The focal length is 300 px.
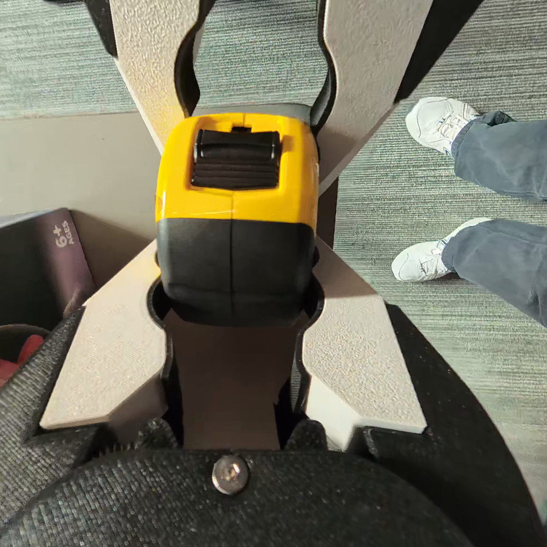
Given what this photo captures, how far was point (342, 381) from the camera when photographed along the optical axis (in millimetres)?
72

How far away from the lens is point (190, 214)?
0.084 metres

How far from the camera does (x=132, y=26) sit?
7.9 cm

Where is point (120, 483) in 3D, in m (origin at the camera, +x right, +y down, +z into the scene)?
(-0.025, 0.034, 0.048)

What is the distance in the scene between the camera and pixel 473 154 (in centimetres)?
68.9

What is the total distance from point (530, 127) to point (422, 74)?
63.8 centimetres

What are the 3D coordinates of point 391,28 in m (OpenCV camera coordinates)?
(0.029, -0.063, 0.079)

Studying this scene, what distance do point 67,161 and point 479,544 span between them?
0.205 meters

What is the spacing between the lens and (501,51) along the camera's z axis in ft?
2.479

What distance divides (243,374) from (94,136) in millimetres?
171

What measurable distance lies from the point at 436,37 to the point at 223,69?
0.846m

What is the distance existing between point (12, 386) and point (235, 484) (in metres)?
0.055

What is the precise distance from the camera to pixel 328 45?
3.24 inches

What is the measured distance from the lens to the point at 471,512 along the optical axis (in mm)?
54

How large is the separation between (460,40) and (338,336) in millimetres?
961

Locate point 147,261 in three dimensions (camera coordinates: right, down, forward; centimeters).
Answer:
(-4.8, -0.5, 10.7)

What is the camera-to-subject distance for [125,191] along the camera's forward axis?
15.9 centimetres

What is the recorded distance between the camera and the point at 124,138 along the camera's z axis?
0.486ft
